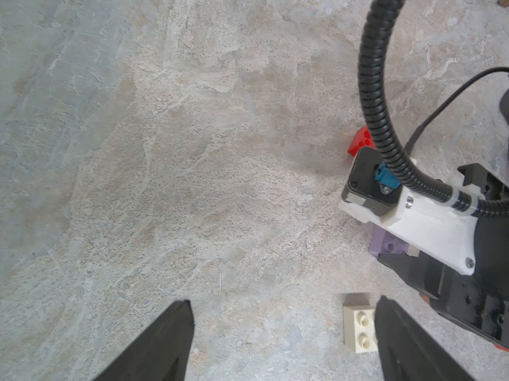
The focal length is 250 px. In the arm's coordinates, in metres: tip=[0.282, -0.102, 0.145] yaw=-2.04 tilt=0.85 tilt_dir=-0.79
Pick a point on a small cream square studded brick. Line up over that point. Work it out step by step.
Small cream square studded brick: pixel (359, 328)
Spot straight below the gripper: (232, 279)
Error right in the picture ≈ 0.107 m
Error up in the picture ≈ -0.038 m
Picture right, in the arm's axes = (cos(yaw), sin(yaw)) = (cos(-2.04), sin(-2.04)) = (-0.452, -0.892)
Picture up, in the arm's axes = (-sin(yaw), cos(yaw)) = (0.892, -0.452)
Move = error right * picture right + error up * picture up = 0.107 * (-0.452, -0.892) + (-0.038) * (0.892, -0.452) = (-0.082, -0.078) m
Goal = tip + move = (0.282, -0.102) + (-0.082, -0.078) = (0.200, -0.180) m
Distance to move = sqrt((-0.082)^2 + (-0.078)^2) = 0.113 m
Already lined up (within 0.02 m)? 0.113 >= 0.02, so no
